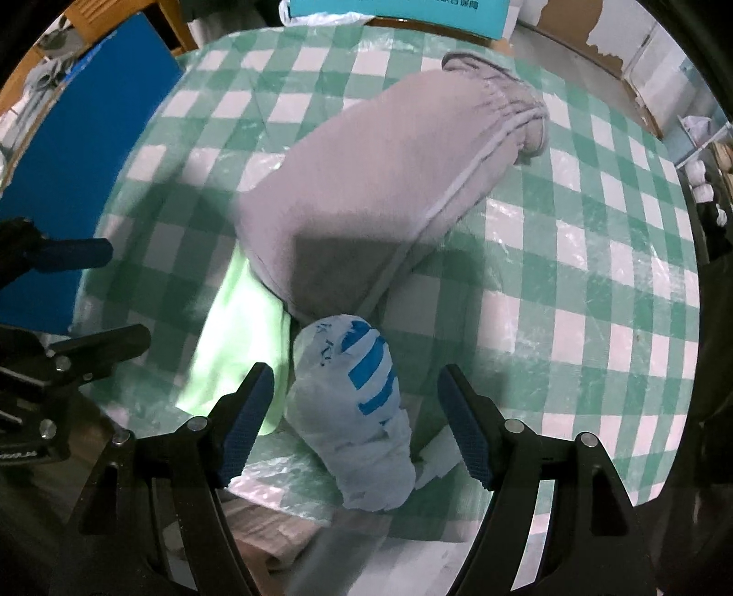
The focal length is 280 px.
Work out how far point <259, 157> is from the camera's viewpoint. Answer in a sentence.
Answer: The camera sees point <259, 157> at a depth of 7.2 inches.
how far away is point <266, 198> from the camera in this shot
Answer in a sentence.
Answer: Point <266, 198> has a depth from the camera of 5.8 inches.
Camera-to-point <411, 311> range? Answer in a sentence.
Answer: The camera sees point <411, 311> at a depth of 6.3 inches.
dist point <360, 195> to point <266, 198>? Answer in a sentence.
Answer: The actual distance between point <360, 195> and point <266, 198> is close to 2.1 inches.
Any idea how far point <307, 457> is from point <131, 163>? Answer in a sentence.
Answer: Measured point to point, point <307, 457> and point <131, 163> are 10.9 inches apart.
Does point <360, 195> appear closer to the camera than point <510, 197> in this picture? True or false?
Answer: true
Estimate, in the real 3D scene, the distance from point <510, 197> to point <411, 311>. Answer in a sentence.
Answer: The actual distance between point <510, 197> and point <411, 311> is close to 4.4 inches.
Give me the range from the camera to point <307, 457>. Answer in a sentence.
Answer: The range from the camera to point <307, 457> is 5.2 inches.
